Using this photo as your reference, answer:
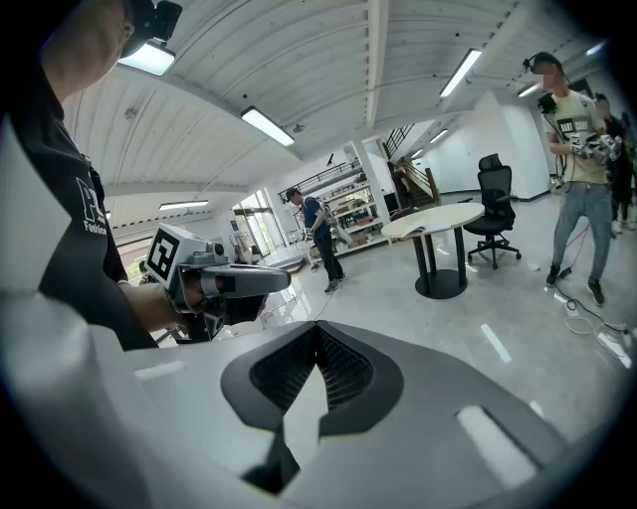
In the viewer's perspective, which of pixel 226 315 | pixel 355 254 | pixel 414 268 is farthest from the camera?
pixel 355 254

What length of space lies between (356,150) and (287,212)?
3375 millimetres

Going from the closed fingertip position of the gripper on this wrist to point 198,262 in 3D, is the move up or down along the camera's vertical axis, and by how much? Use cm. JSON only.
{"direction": "up", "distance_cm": 3.6}

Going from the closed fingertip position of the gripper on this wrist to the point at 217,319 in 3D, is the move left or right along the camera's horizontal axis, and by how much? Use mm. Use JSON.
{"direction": "left", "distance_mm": 134}

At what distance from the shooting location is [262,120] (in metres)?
1.449

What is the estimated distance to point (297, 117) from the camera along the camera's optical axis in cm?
208.4

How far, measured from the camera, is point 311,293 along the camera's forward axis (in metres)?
2.408

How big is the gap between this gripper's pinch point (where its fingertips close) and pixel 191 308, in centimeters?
16.0

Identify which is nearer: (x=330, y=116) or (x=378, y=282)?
(x=378, y=282)

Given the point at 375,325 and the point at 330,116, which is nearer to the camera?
the point at 375,325

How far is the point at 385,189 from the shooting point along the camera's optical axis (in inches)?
208.32

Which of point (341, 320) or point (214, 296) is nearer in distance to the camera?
point (214, 296)

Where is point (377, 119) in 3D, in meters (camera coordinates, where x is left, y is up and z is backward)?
(-1.398, 3.151, -2.840)

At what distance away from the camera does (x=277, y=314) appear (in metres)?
2.129

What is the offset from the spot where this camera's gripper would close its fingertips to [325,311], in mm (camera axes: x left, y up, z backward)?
(-82, -714, -1675)

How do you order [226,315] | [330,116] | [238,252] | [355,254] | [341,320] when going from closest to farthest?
[226,315] < [341,320] < [330,116] < [355,254] < [238,252]

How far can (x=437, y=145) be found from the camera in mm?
4202

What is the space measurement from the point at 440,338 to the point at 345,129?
4.094m

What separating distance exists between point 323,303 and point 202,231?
4.788m

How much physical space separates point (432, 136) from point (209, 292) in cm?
715.5

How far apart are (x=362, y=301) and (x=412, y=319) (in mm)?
639

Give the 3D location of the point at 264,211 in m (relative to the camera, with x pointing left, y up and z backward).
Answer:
(2.189, 1.521, -5.639)

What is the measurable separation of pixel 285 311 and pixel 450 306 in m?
2.041

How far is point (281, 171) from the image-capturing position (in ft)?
12.368

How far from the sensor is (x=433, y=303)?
1159mm

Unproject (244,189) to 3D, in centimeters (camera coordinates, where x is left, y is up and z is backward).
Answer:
(224.7, 180.2, -404.1)

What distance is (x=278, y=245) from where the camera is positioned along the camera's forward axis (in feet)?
19.627
